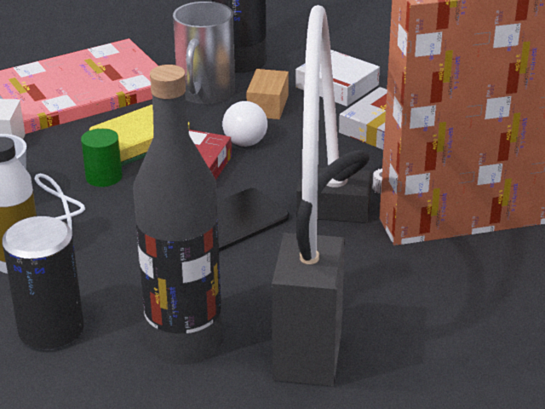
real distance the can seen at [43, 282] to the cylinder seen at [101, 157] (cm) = 30
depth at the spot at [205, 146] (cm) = 139
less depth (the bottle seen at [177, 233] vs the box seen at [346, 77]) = bottle
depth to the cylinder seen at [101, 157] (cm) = 135
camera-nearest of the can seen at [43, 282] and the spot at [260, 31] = can seen at [43, 282]
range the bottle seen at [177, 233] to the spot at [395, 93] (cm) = 31
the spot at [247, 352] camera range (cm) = 112
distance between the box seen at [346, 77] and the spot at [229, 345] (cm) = 53
